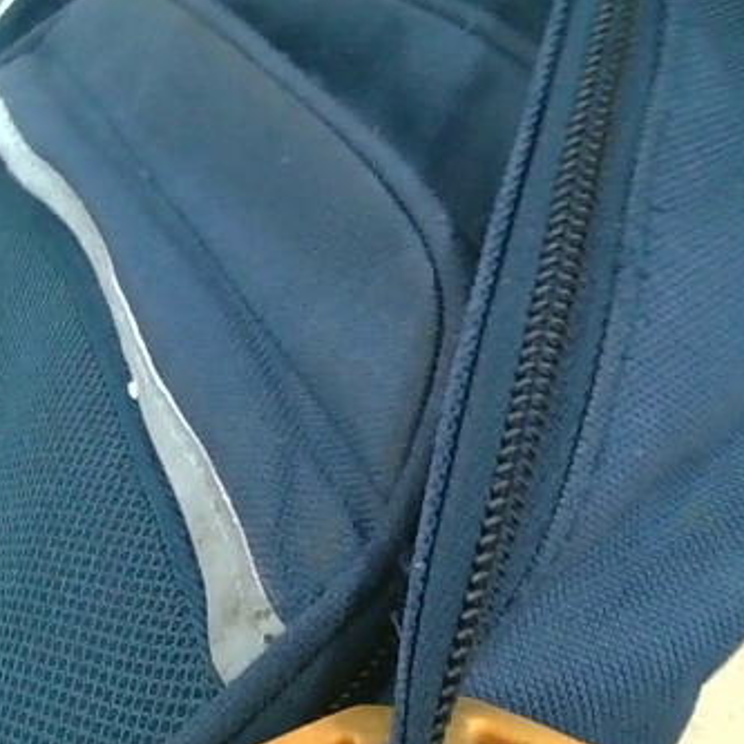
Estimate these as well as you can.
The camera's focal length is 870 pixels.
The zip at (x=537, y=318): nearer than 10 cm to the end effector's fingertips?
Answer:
Yes
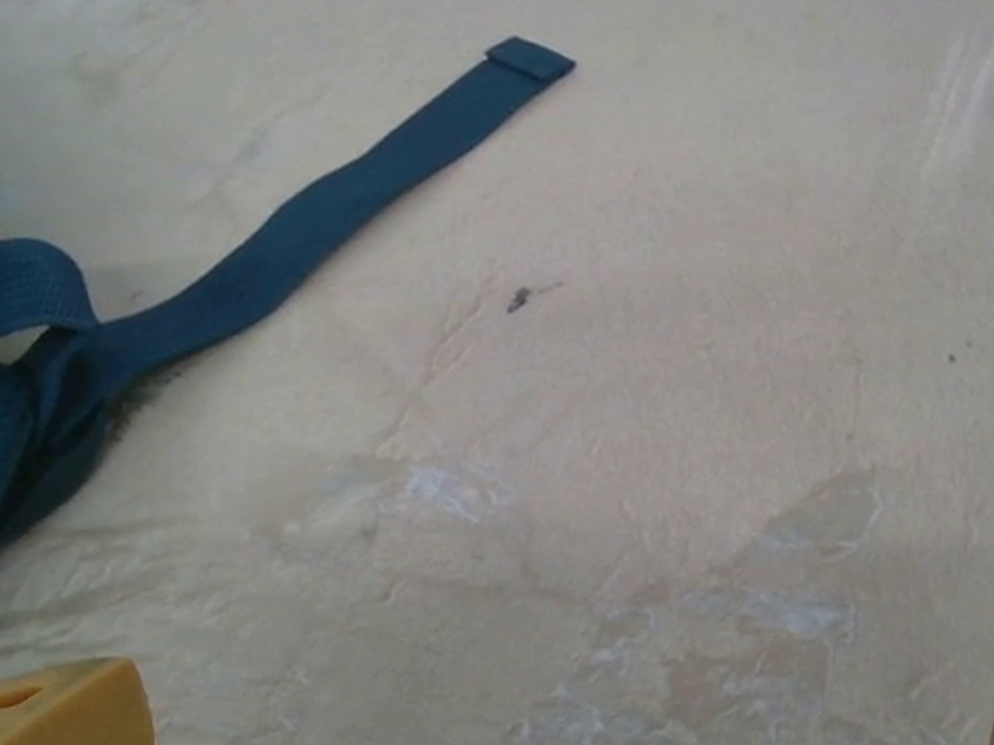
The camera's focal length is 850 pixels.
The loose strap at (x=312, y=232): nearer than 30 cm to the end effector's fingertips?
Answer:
Yes
